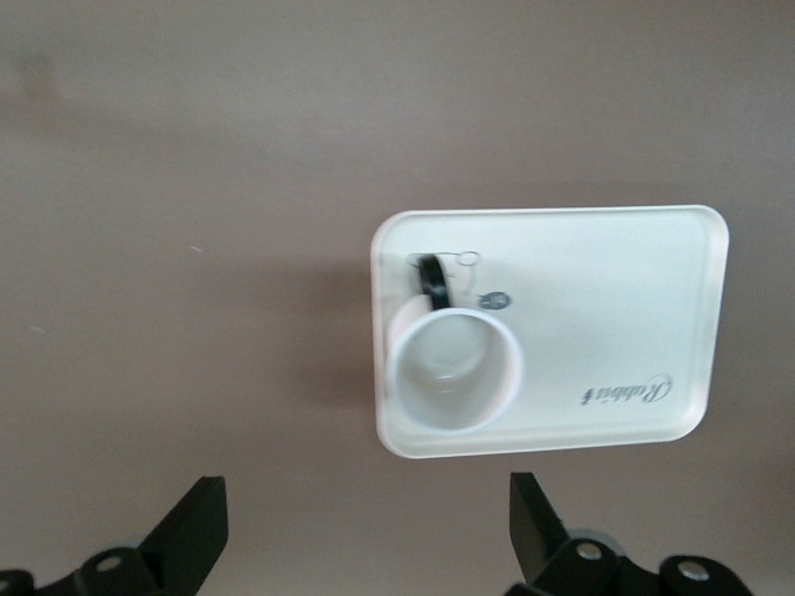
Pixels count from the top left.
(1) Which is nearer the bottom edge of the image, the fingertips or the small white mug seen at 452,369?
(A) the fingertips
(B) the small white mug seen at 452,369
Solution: (A) the fingertips
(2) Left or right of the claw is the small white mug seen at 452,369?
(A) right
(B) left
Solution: (A) right
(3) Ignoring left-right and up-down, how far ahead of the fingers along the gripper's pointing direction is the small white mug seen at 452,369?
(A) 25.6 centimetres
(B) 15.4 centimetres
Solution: (A) 25.6 centimetres
